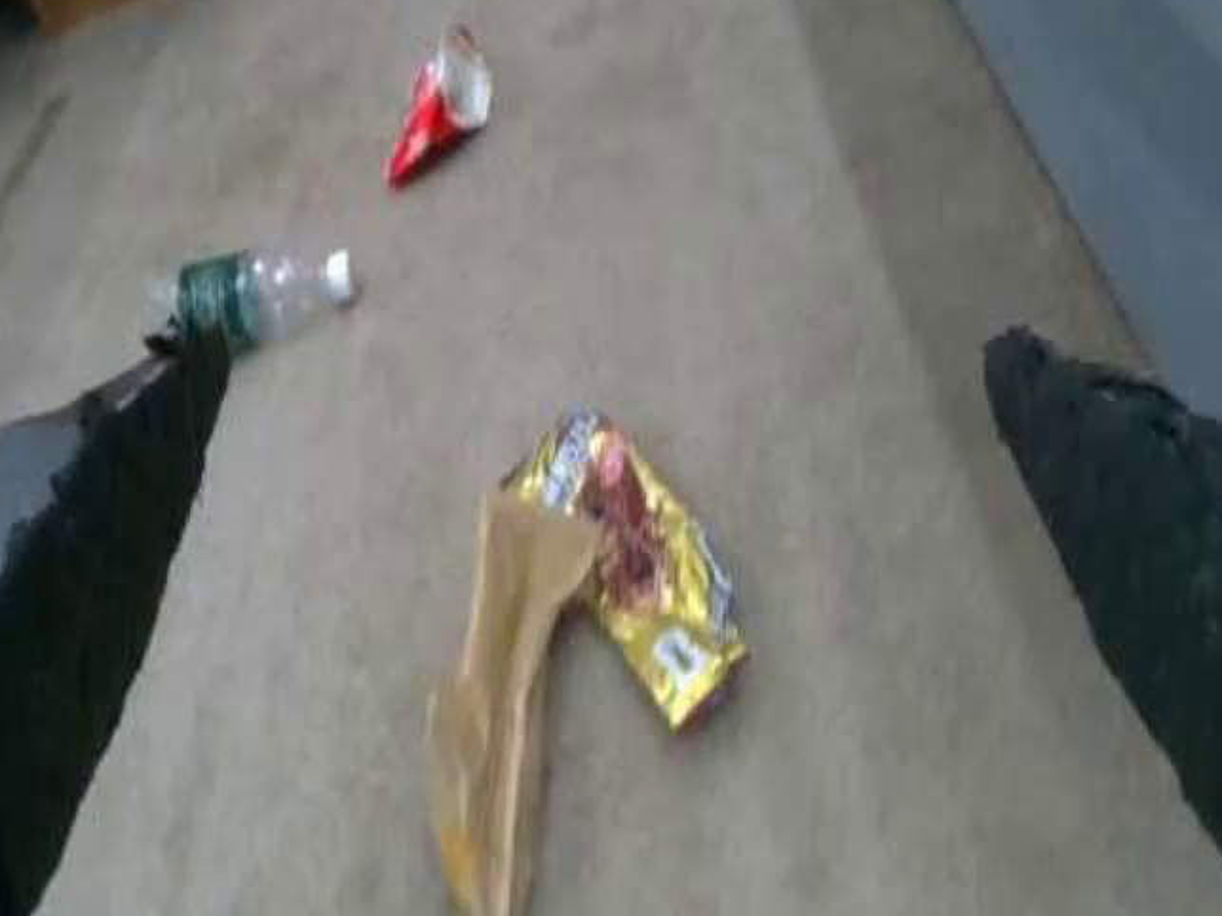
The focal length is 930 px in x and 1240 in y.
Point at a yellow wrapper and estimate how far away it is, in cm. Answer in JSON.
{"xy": [654, 572], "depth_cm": 53.2}
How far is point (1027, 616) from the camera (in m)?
0.464
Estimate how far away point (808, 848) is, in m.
0.433
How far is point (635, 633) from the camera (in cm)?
51.3
